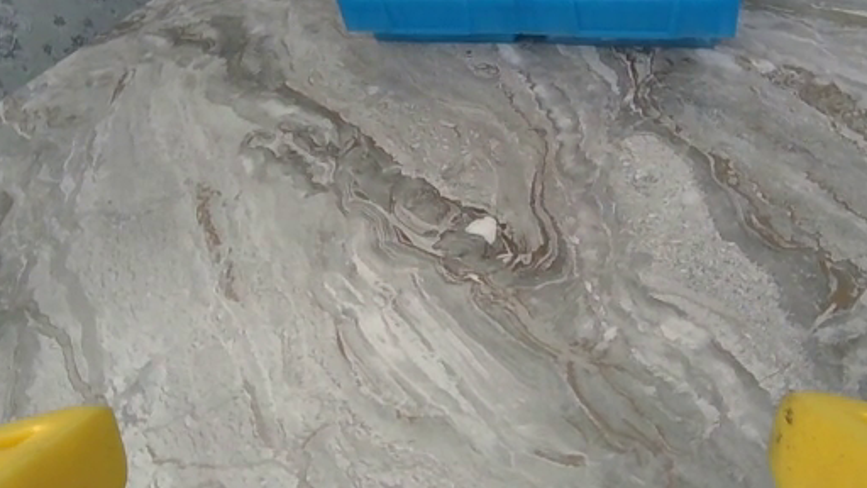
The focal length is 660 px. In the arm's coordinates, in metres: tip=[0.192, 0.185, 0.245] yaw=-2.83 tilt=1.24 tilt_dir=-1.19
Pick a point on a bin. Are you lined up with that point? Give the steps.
Bin: pixel (539, 14)
Going straight down, the gripper lands: below the image
Gap right in the image: about 0.041 m
Gap up in the image: about 0.394 m
Image right, in the arm's axes = (cos(yaw), sin(yaw)) = (cos(-2.83), sin(-2.83)) = (-0.952, -0.307)
Image up, in the arm's axes = (-sin(yaw), cos(yaw)) = (0.307, -0.952)
Move = gap right * image right + gap up * image up = 0.041 * (-0.952, -0.307) + 0.394 * (0.307, -0.952) = (0.082, -0.388) m
New position = tip + move = (0.192, 0.185) + (0.082, -0.388) = (0.274, -0.203) m
Distance to move = sqrt(0.082^2 + (-0.388)^2) = 0.397 m
Lined up (within 0.02 m)? 0.397 >= 0.02, so no
